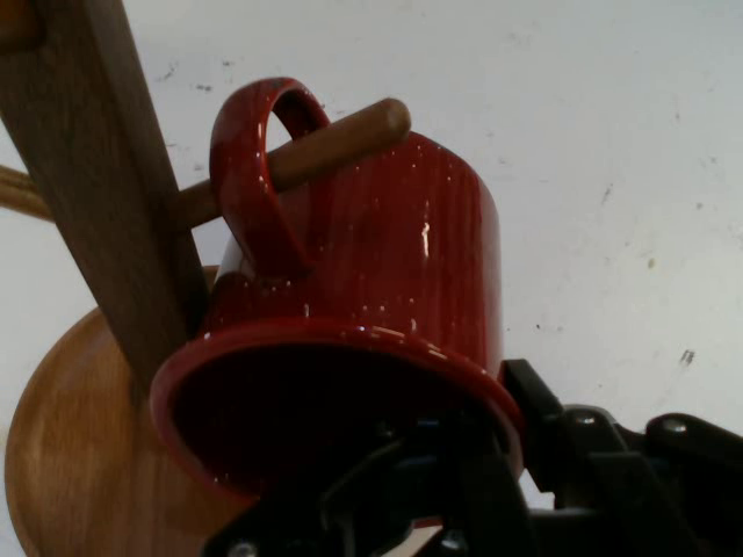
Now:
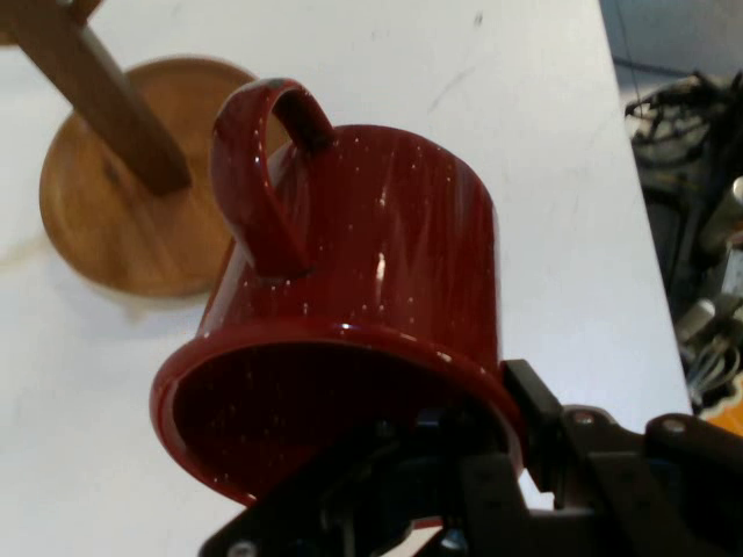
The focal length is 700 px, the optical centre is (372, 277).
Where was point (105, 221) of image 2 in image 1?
[95, 470]
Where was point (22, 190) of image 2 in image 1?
[19, 374]
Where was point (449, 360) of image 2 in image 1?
moved
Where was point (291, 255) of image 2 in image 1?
moved
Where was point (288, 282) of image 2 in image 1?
moved
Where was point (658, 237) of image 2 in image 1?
out of view
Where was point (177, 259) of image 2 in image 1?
out of view
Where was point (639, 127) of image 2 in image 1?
out of view
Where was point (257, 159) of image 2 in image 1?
moved
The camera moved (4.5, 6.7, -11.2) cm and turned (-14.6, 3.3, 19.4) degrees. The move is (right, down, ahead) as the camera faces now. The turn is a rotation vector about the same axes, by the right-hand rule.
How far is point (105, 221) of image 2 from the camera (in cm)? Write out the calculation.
Match in image 1: (95, 470)
Lens distortion: small
Corrected for the turn = (95, 470) rotated by (14.6, -3.3, -19.4) degrees = (113, 376)
Disparity in y = 376 - 221 = 155 px
Pixels from centre = 376 - 277 = 99 px
Depth = (focal length · move down - pixels from centre · move ahead) / disparity = (700 · 6.7 - 99 · (-11.2)) / 155 = (4690 - (-1108.8)) / 155 = 5798.8 / 155 = 37.4 cm
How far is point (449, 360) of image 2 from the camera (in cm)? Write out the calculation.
Match in image 1: it moved, so can't triangulate
Estimated depth ≈ 13.9 cm
